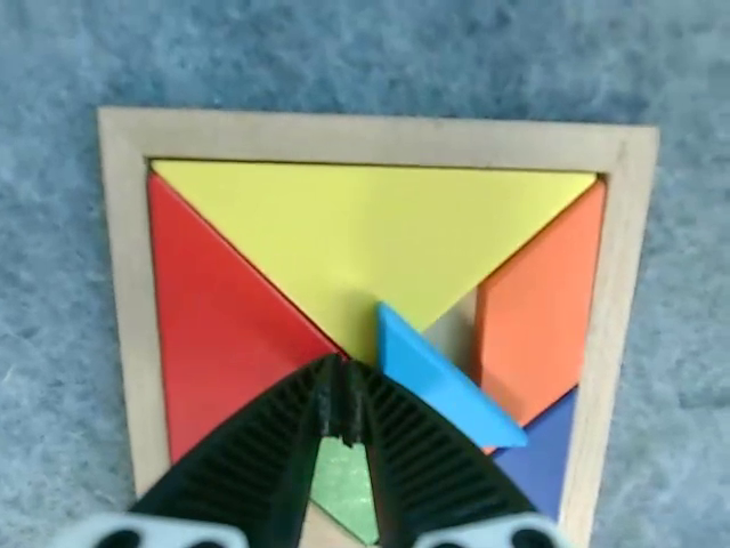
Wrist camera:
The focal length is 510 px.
[request] What's the distance from my viewpoint to the large red triangle seen at [217, 331]?
[reply] about 12.0 cm
[request] What's the distance from my viewpoint to pixel [30, 411]?
[reply] about 13.4 cm
[request] What's the distance from my viewpoint to the large yellow triangle seen at [365, 234]?
[reply] about 11.5 cm
[request] What's the distance from my viewpoint to the square wooden tray seen at [376, 136]?
[reply] about 11.1 cm
[request] What's the distance from my viewpoint to the light blue triangle seen at [439, 383]?
[reply] about 11.5 cm
[request] What's the distance from my viewpoint to pixel [673, 42]?
[reply] about 11.5 cm
